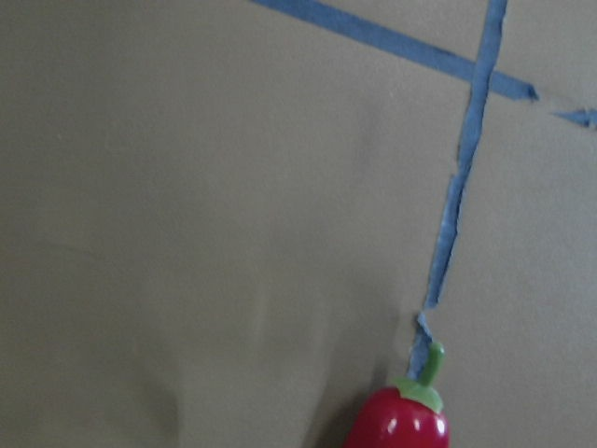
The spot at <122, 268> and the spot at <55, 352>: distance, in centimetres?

3.6

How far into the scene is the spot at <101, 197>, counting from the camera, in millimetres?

155

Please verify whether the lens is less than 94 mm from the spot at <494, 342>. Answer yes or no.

No

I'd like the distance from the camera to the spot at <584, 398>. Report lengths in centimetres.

19.9

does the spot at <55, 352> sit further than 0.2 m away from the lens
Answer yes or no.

No

